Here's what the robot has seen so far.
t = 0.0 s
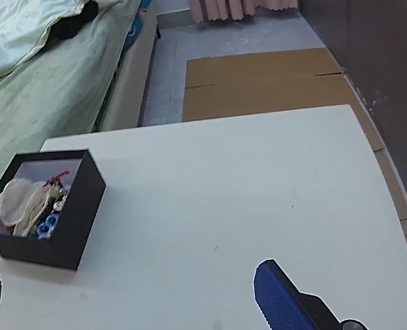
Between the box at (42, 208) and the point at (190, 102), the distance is 99 centimetres.
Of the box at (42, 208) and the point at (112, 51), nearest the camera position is the box at (42, 208).
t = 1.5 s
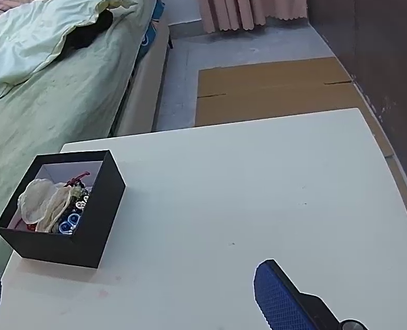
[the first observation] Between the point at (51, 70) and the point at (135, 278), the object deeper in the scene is the point at (51, 70).
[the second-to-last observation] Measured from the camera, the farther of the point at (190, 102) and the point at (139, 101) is the point at (190, 102).
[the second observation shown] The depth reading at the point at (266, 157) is 37 centimetres.
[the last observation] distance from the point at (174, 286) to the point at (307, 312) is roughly 21 centimetres
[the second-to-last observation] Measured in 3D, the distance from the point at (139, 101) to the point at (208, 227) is 82 centimetres.
